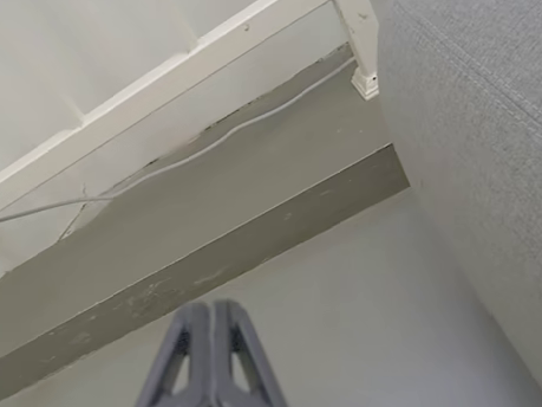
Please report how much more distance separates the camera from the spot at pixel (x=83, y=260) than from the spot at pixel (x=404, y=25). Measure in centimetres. 47.6 cm.
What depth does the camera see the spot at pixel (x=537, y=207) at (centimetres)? 28.1 cm.
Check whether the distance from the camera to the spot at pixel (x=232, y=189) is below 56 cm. No.
